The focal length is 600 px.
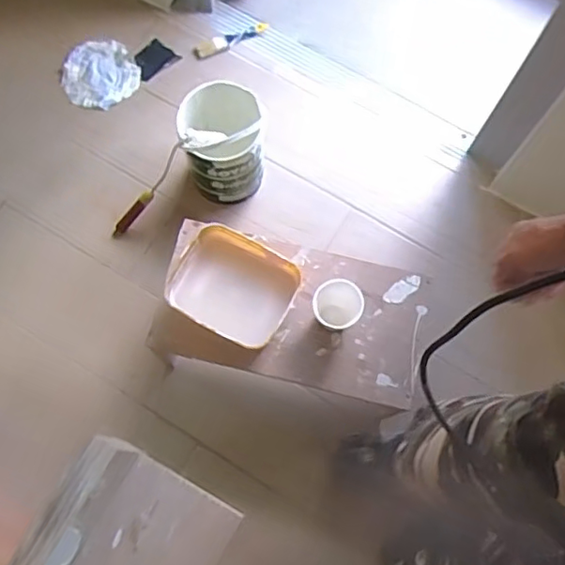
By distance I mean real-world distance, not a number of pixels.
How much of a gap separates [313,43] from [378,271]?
792mm

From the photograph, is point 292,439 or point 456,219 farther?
point 456,219

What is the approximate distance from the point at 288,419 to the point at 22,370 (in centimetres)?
55.0

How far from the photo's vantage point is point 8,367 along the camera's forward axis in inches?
48.06

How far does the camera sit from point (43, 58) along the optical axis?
1409 mm

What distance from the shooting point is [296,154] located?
1348 millimetres

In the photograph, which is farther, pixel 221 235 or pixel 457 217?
pixel 457 217

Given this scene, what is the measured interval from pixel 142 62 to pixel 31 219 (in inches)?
17.71

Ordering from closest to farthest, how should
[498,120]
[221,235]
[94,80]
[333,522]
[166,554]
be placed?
[166,554], [221,235], [333,522], [498,120], [94,80]

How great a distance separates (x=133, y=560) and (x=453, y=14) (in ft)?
4.996

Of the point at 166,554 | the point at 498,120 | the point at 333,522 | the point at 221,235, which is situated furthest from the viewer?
the point at 498,120

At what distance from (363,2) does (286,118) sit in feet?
1.409

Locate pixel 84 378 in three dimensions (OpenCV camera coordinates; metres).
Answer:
(-0.401, 0.195, 1.215)

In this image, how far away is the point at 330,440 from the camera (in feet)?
3.856

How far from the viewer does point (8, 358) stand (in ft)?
4.026

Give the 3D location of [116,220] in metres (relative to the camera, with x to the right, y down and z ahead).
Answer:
(-0.357, -0.135, 1.292)

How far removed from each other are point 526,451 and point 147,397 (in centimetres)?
84.2

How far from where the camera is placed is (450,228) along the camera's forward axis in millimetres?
1310

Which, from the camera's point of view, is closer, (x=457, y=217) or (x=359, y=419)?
(x=359, y=419)

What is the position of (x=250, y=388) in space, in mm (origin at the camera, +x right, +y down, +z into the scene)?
(-66, 214, 1213)

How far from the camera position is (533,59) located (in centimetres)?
114.8

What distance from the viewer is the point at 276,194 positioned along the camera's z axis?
4.327 ft

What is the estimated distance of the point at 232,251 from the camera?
992mm
